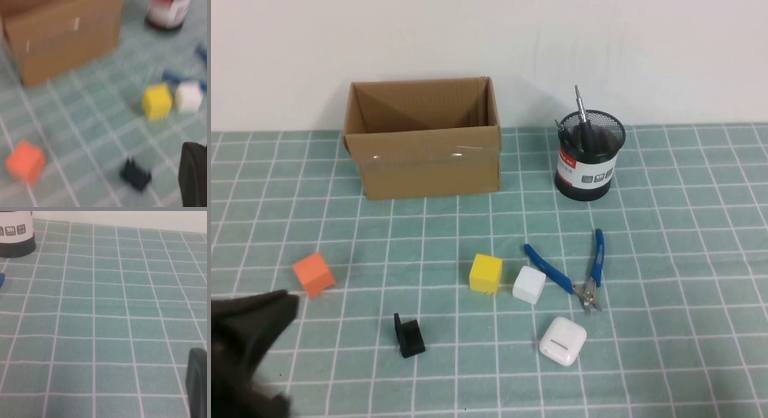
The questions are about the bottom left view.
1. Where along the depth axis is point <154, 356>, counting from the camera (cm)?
Roughly 30.4 cm
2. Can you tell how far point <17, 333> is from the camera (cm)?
Roughly 31.1 cm
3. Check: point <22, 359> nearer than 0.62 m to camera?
Yes
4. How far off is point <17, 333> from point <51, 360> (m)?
Roughly 0.058 m
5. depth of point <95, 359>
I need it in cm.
Roughly 29.3 cm
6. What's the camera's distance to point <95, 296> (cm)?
Roughly 37.9 cm
